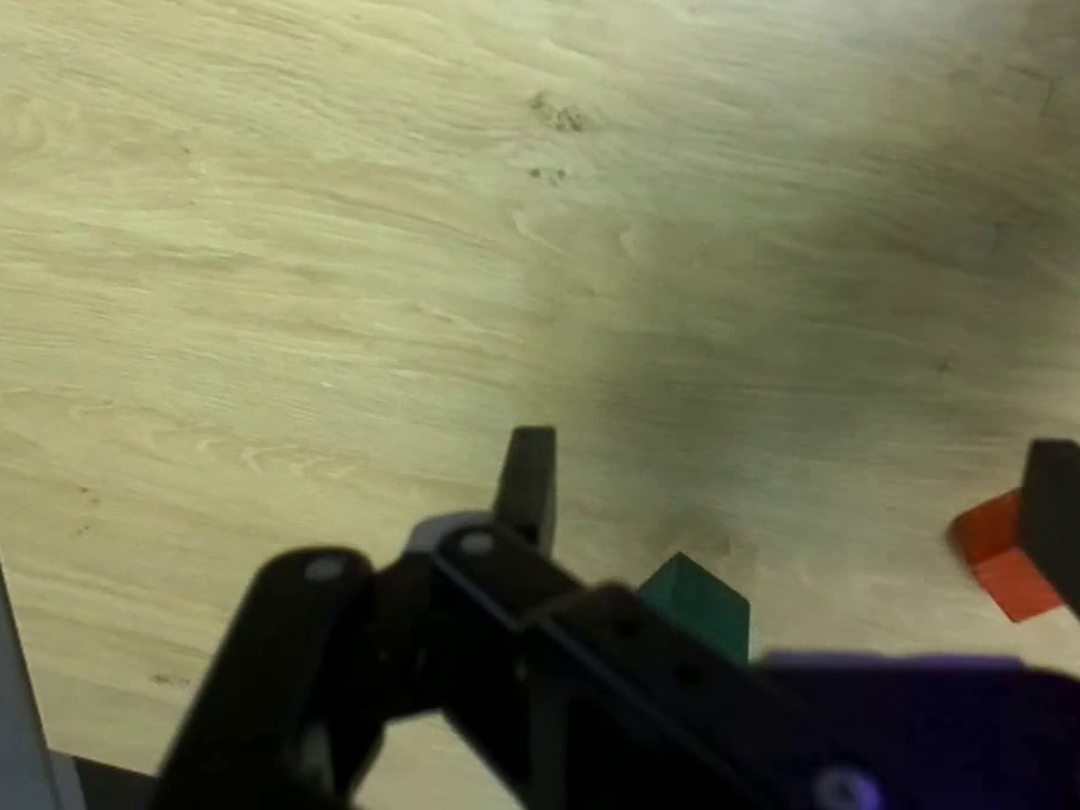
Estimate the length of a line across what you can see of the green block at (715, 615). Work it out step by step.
Physical size: about 6.0 cm
Endpoints: (655, 572), (749, 639)
Size in the image = sqrt((749 - 655)^2 + (639 - 572)^2) = 115 px
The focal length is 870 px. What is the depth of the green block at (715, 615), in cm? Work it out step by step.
Depth = focal length * physical size / size in the image = 870 * 6.0 / 115 = 45.4 cm
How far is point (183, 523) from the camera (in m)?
0.523
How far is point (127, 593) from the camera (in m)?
0.560
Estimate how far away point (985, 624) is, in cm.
45.0
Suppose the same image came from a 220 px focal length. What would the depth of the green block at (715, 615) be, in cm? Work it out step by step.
Depth = focal length * physical size / size in the image = 220 * 6.0 / 115 = 11.5 cm
